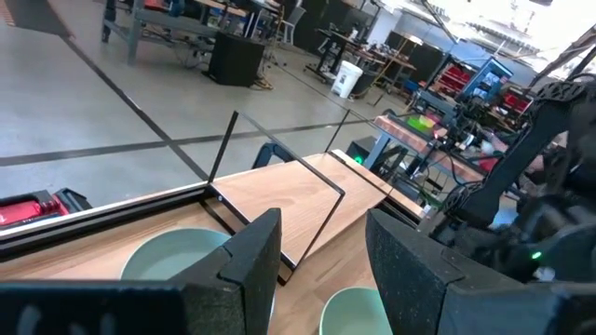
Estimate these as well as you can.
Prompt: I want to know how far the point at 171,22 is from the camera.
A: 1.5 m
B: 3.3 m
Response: B: 3.3 m

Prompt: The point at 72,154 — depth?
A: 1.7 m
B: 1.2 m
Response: A: 1.7 m

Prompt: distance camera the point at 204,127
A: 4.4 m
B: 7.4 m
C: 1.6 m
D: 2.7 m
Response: D: 2.7 m

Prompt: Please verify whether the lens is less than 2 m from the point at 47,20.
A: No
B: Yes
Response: A: No

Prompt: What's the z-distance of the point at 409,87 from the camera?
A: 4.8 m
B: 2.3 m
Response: A: 4.8 m

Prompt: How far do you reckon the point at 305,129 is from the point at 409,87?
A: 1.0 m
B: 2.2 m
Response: B: 2.2 m

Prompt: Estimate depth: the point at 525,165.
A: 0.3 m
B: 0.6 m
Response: B: 0.6 m

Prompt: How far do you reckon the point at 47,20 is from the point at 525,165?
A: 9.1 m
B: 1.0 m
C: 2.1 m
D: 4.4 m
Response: D: 4.4 m

